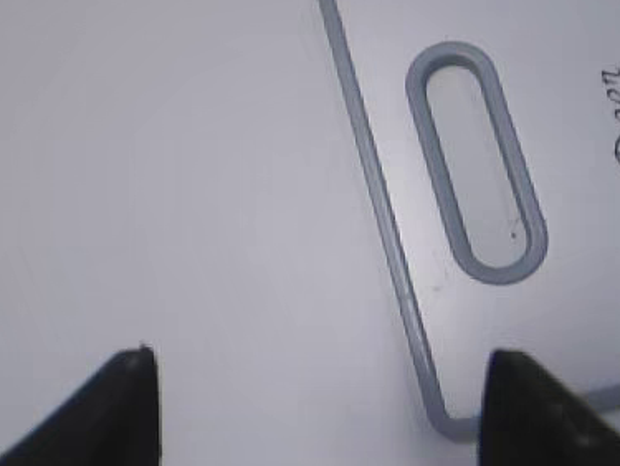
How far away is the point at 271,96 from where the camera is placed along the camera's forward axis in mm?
380

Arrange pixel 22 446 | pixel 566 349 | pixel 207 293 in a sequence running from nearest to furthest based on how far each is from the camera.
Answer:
1. pixel 22 446
2. pixel 566 349
3. pixel 207 293

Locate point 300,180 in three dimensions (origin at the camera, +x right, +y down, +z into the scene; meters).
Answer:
(-0.005, -0.024, 0.371)

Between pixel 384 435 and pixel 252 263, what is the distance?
0.094 m

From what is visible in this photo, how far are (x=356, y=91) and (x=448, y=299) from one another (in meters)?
0.103

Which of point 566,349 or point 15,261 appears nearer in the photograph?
point 566,349

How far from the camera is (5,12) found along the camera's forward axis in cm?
41.5

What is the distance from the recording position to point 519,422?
102 millimetres

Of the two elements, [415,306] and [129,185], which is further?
[129,185]

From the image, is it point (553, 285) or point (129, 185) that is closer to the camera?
point (553, 285)

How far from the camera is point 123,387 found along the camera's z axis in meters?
0.103

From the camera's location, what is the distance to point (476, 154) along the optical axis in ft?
1.164

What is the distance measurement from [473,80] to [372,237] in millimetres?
84

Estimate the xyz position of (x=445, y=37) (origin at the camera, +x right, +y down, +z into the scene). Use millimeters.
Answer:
(61, -89, 363)

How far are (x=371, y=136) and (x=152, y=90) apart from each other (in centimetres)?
11.1

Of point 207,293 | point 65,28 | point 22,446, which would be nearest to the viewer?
point 22,446

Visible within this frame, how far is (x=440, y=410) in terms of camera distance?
33.8cm

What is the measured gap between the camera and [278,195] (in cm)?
37.2

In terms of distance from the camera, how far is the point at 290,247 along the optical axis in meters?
0.367

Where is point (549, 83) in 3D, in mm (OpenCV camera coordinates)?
(104, -65, 351)

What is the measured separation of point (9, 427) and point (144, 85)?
0.565 feet

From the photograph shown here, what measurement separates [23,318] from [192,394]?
91mm

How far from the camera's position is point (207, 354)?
367 mm
